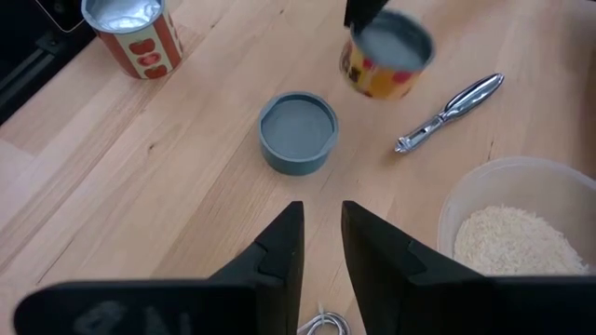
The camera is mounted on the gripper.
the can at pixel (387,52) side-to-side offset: 0.055 metres to the right.
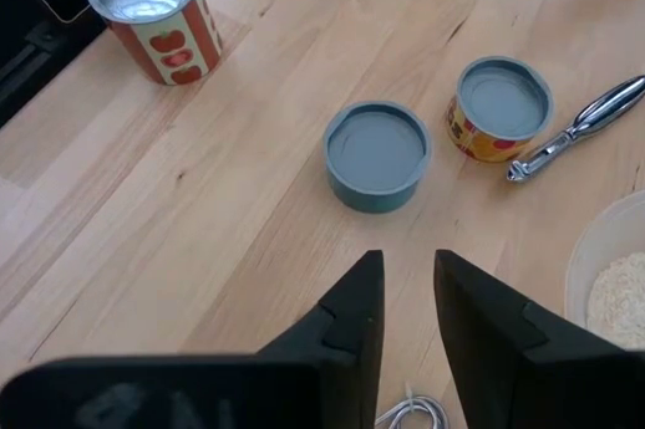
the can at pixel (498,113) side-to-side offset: 0.070 metres to the right.
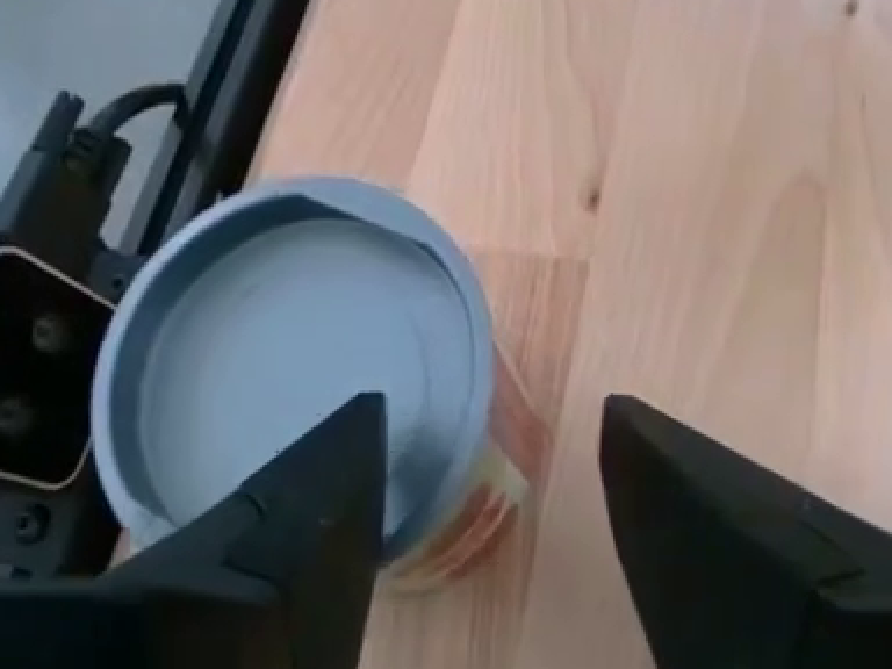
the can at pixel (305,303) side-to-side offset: 0.030 metres to the left.
